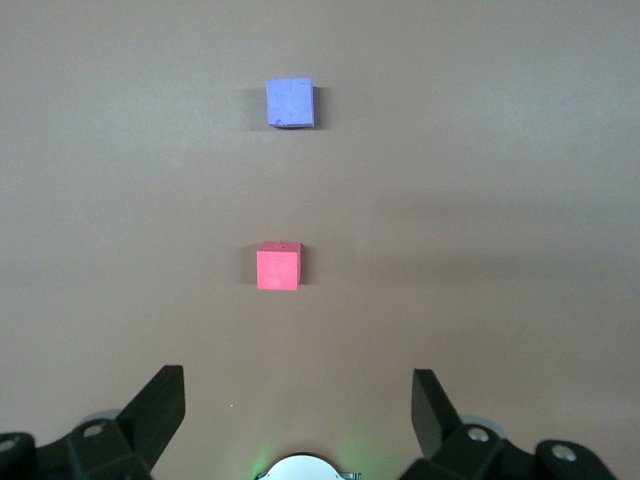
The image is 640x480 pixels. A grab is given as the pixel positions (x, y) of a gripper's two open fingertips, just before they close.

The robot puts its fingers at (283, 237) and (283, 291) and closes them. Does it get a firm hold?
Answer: Yes

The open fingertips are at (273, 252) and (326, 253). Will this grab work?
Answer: No

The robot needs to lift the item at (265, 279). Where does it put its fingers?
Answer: [[253, 264], [306, 264]]

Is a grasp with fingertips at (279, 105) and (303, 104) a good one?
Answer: No

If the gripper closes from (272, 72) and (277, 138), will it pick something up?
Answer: Yes

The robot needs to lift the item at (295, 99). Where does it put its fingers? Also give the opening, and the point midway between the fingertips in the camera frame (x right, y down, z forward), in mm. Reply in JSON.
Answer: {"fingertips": [[263, 105], [320, 103]], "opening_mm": 81, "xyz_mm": [-45, -198, 547]}

